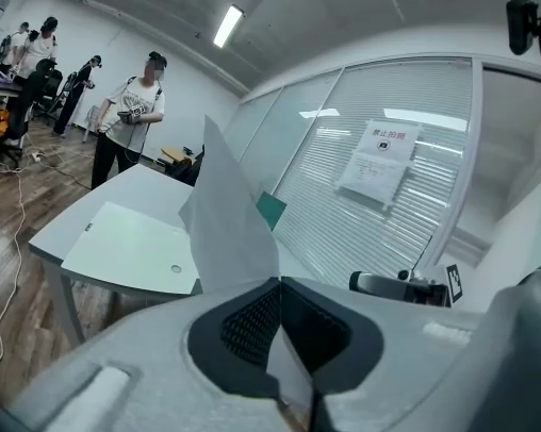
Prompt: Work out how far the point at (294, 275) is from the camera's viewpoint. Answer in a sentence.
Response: The distance between the lens and the point at (294, 275) is 75 centimetres.

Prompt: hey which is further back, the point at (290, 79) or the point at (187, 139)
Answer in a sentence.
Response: In this photo, of the point at (290, 79) and the point at (187, 139), the more distant one is the point at (187, 139).

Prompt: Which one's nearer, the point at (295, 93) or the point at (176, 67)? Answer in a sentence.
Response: The point at (295, 93) and the point at (176, 67) differ in depth, and the closer of them is the point at (295, 93).

